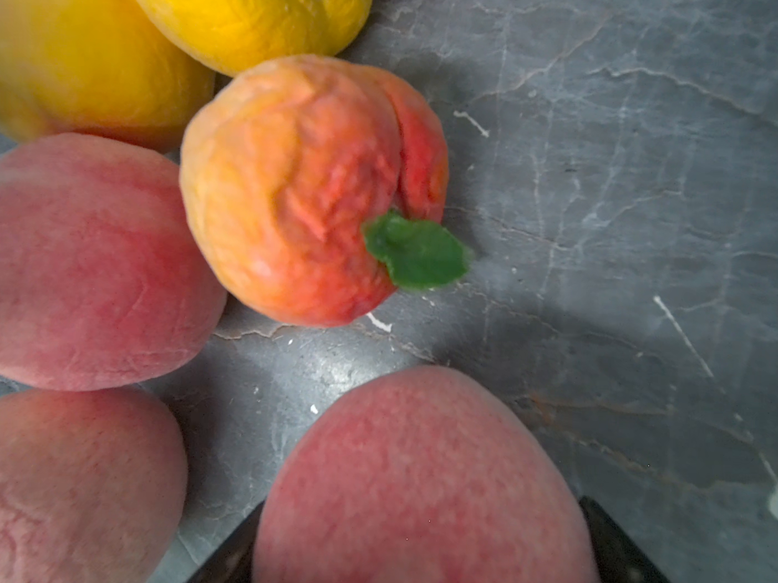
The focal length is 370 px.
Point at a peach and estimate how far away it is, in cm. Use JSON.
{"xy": [422, 502], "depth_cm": 6.4}
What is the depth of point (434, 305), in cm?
12.9
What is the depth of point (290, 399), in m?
0.146
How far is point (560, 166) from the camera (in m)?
0.118
